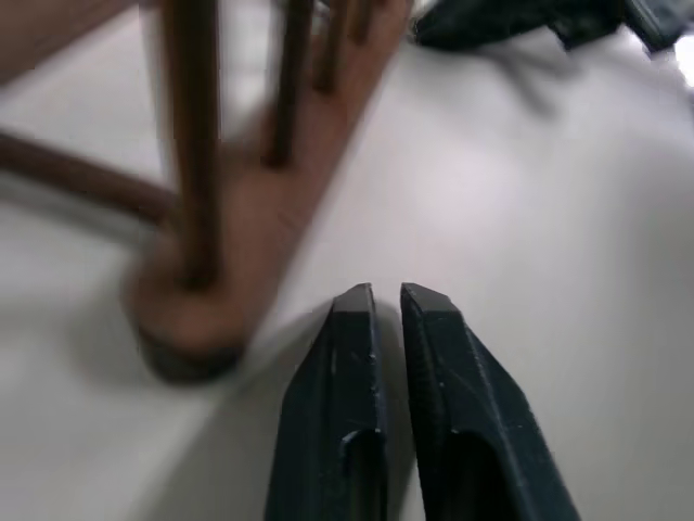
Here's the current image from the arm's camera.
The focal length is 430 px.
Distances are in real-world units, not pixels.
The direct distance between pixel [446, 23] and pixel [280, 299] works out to 16.1 cm.
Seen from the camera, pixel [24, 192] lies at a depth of 9.7 cm.
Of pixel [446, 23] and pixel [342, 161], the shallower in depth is pixel [342, 161].
